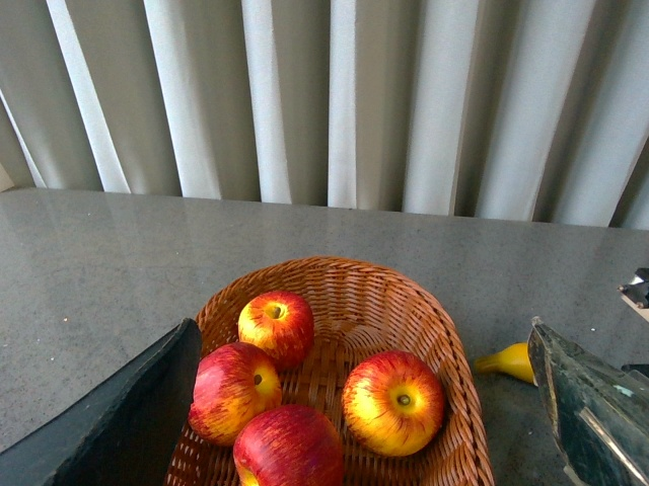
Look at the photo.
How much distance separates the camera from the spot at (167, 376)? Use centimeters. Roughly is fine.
8 cm
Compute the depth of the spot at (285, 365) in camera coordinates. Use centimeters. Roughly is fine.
34 cm
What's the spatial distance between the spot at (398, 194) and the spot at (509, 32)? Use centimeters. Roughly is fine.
29 cm
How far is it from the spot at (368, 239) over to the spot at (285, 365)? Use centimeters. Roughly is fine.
31 cm
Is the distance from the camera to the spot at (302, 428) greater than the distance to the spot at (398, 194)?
No
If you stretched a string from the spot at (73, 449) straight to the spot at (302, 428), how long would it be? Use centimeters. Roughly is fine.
20 cm
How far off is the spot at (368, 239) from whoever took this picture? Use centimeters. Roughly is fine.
62 cm
